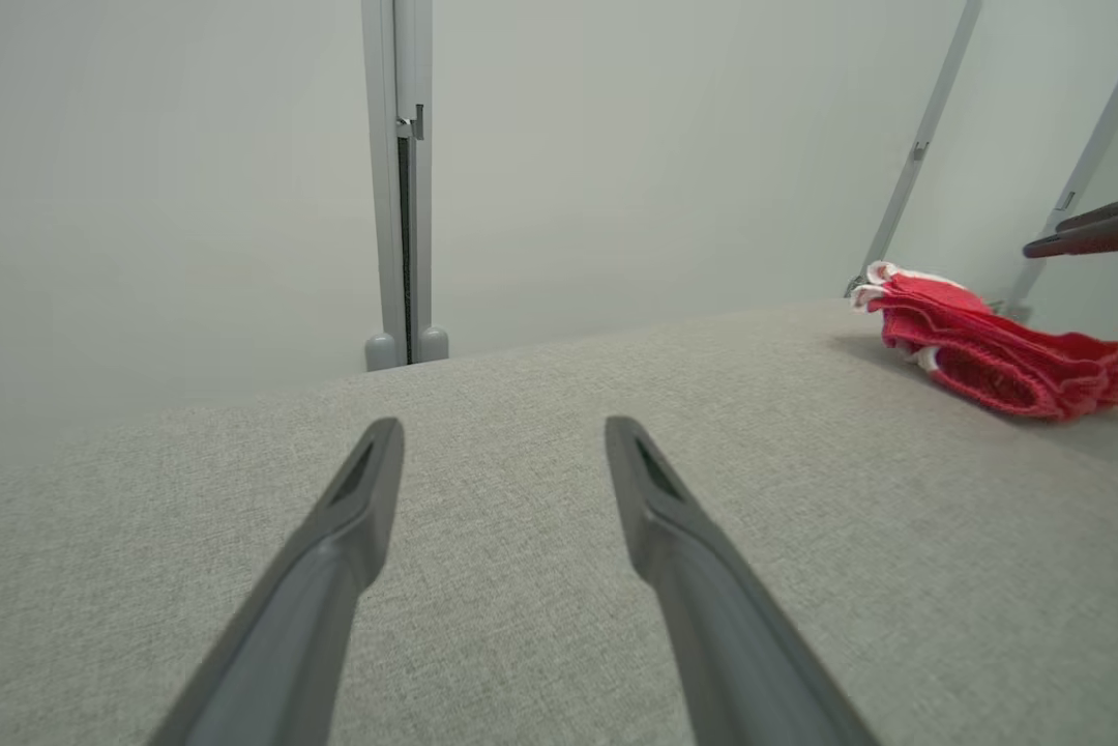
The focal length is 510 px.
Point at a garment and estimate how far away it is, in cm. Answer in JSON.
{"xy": [993, 353], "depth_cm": 31.7}
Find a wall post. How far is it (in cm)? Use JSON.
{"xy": [403, 208], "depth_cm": 60.8}
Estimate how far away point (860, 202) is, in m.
0.95
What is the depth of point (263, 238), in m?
0.54
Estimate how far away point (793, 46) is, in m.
0.73
